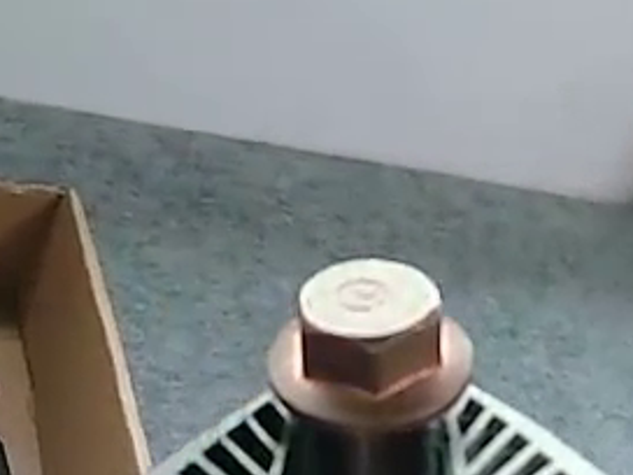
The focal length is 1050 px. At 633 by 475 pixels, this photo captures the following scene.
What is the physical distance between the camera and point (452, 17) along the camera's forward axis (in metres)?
0.551

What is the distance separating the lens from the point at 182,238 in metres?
0.461

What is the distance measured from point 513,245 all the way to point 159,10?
0.226m

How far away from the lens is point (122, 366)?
0.992 feet

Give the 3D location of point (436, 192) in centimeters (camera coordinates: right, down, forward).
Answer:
(6.8, -2.6, 59.3)

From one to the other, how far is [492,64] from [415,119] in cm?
5.3

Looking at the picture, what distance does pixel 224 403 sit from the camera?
0.385 m

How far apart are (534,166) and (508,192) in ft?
0.078

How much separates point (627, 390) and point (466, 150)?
17.9cm

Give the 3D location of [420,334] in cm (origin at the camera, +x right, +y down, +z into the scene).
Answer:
(1.1, 1.0, 11.2)

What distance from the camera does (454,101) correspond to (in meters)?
0.585

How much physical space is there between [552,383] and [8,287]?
0.795 feet

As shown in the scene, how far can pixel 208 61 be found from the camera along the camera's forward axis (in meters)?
0.520

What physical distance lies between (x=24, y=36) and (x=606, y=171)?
364 mm

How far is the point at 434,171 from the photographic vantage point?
61.1 cm

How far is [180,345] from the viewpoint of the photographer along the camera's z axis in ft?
1.323

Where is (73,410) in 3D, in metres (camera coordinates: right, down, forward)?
(-0.072, 0.052, 0.320)

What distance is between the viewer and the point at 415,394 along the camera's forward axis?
0.113 meters
